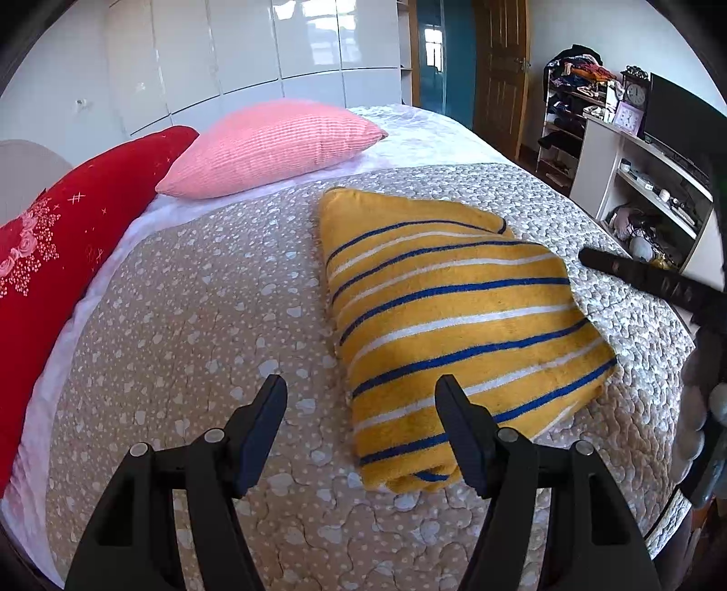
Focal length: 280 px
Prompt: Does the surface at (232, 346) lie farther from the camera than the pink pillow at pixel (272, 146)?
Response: No.

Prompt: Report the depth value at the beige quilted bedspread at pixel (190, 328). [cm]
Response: About 25.9 centimetres.

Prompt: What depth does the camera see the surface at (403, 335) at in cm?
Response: About 15.9 centimetres.

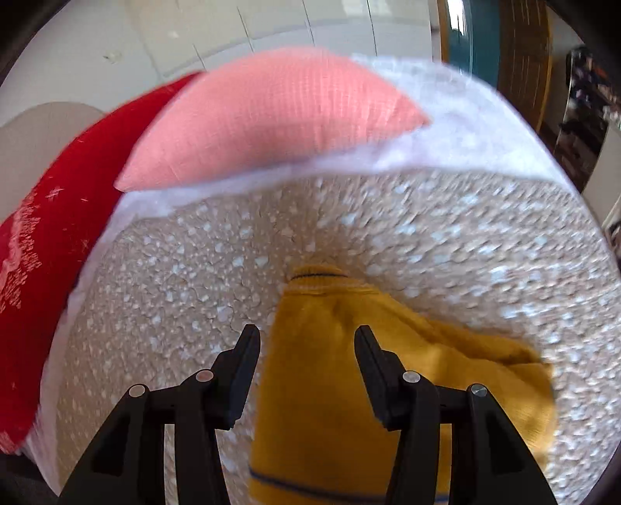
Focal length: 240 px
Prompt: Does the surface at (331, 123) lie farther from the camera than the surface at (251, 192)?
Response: No.

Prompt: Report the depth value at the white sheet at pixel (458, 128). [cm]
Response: About 29.8 centimetres.

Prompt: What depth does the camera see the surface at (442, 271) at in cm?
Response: About 18.2 centimetres.

